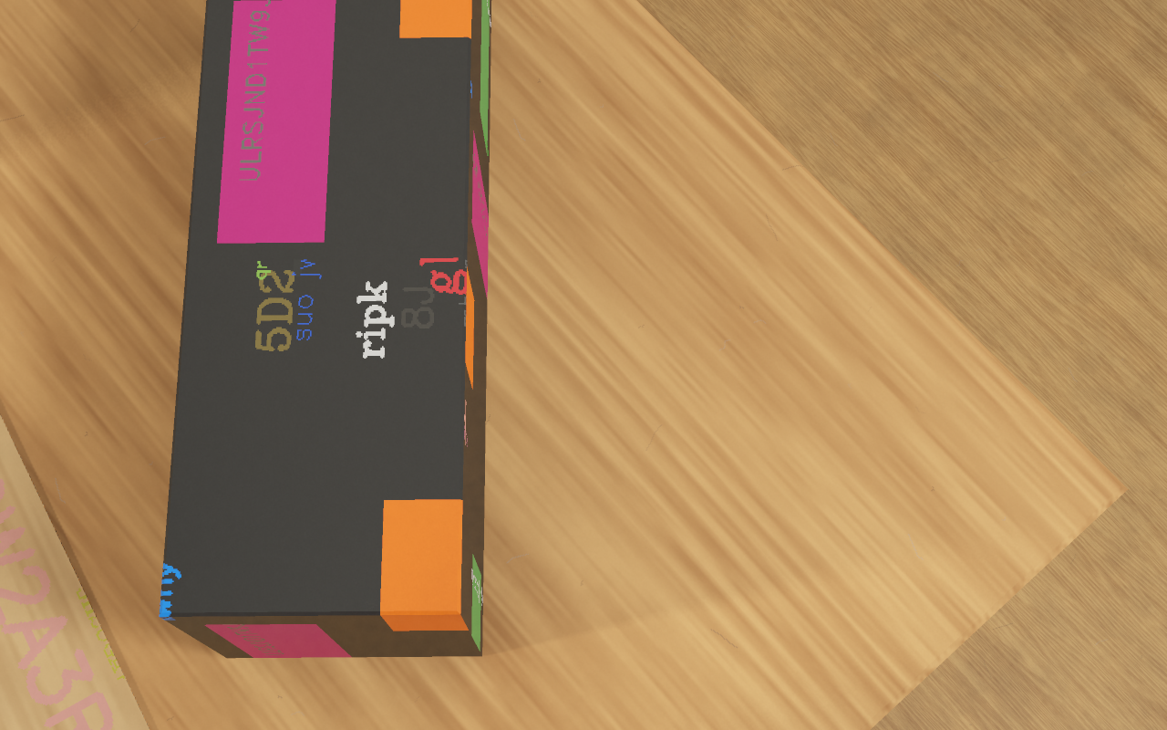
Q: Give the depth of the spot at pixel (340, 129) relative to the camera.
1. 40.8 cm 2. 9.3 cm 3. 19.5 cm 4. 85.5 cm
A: 1.
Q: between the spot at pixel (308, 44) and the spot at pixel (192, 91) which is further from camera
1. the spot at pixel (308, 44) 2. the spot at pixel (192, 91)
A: 2.
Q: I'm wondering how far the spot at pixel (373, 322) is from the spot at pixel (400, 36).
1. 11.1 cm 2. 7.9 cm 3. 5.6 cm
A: 2.
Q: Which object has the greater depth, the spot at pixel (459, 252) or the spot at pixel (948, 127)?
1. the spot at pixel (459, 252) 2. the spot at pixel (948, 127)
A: 2.
